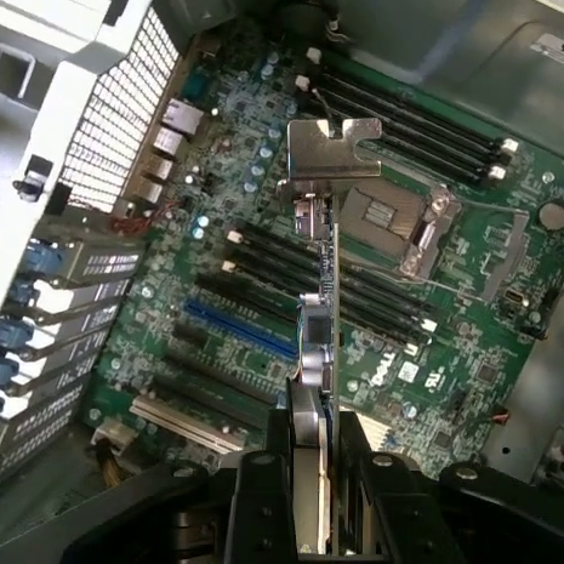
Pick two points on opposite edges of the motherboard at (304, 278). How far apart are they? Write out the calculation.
Real size ≈ 28.8 cm
Opposite edges: (152, 217), (522, 366)
Size in pixels = √((522 − 152)² + (366 − 217)²) = 399 px
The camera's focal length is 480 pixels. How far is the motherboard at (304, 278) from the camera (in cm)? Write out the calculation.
Distance = focal length × real size ÷ size in pixels = 480 × 28.8 ÷ 399 = 34.6 cm
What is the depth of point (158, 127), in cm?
31.2
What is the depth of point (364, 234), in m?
0.34
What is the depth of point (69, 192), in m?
0.22
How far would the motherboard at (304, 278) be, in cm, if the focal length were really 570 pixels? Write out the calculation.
Distance = focal length × real size ÷ size in pixels = 570 × 28.8 ÷ 399 = 41.1 cm
